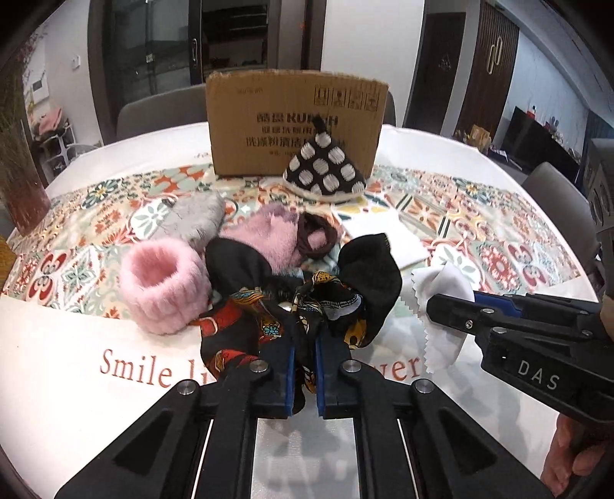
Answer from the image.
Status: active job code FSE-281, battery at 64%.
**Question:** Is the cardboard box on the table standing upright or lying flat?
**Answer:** The cardboard box is standing upright.

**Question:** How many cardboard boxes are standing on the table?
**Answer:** One

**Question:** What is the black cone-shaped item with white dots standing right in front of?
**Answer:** The cardboard box

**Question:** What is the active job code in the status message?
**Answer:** The active job code is FSE-281.

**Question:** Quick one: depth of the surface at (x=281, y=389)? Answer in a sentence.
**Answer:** The distance between the lens and the surface at (x=281, y=389) is 7.0 cm.

